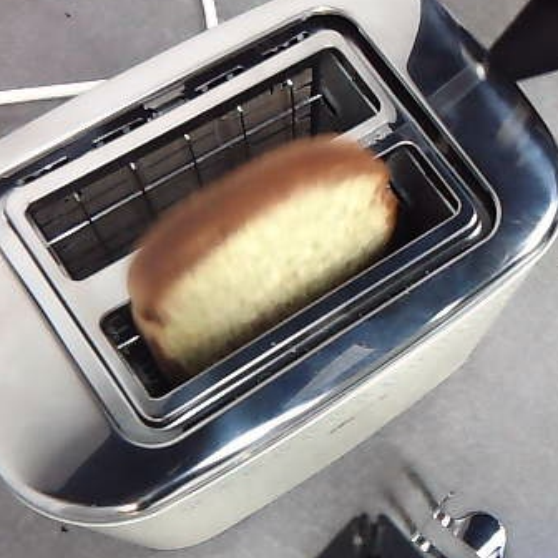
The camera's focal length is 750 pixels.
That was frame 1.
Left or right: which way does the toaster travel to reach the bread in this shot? right
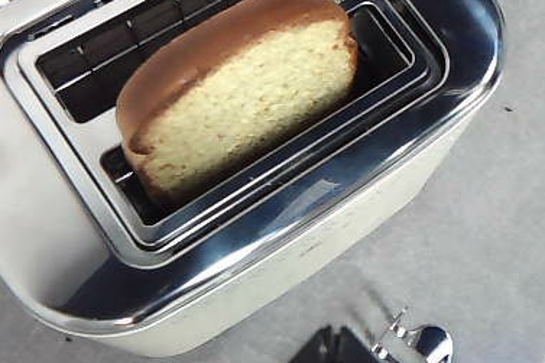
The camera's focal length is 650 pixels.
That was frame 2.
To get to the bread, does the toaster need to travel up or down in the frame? up
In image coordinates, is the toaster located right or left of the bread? left
